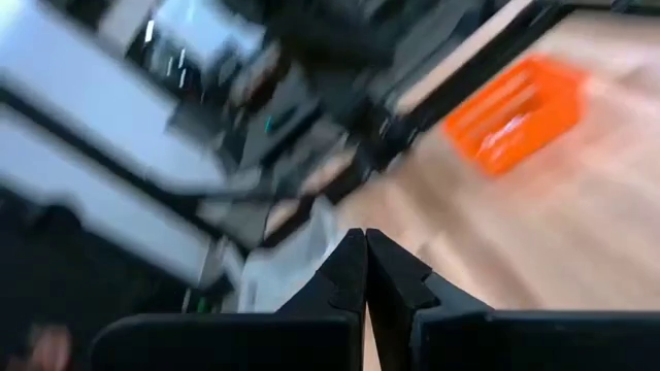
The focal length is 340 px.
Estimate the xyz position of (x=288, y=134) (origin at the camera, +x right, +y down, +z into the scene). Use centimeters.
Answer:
(-14.7, -15.5, 102.3)

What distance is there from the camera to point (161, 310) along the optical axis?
739 mm

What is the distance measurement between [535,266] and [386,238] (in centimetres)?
30.7

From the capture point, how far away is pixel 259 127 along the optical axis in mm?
1248

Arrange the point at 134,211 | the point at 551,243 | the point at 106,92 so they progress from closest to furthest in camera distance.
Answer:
the point at 551,243 < the point at 134,211 < the point at 106,92

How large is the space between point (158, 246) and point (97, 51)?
1840 mm

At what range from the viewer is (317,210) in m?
0.558

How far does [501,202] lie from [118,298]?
0.754 m

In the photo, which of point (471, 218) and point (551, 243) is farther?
point (471, 218)

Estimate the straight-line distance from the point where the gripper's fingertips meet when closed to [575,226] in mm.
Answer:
317

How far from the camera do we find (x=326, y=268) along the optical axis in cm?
7.5

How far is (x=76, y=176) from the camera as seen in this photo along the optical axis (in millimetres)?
2465

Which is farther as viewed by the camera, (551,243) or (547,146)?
(547,146)

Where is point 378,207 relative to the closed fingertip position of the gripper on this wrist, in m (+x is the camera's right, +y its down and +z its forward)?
(0.062, 0.020, 0.462)

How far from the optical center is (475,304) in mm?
60

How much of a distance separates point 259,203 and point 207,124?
7.895 ft

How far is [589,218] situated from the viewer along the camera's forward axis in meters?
0.323

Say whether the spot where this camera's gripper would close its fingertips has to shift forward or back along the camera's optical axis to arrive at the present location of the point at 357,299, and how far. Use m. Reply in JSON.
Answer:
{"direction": "back", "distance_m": 0.047}

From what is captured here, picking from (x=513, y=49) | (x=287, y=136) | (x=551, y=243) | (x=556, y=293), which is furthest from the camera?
(x=287, y=136)

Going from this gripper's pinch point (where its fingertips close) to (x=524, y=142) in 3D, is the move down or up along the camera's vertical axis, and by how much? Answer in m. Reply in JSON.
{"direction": "up", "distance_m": 0.071}

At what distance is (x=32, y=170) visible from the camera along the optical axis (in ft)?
7.469

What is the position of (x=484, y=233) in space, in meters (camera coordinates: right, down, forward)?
(0.176, 0.057, 0.396)

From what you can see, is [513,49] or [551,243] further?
[513,49]

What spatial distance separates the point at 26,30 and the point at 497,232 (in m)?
3.724

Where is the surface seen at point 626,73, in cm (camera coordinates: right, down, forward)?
(34.6, -13.3, 39.4)

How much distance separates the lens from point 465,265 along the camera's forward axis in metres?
0.386

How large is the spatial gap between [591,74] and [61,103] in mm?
3347
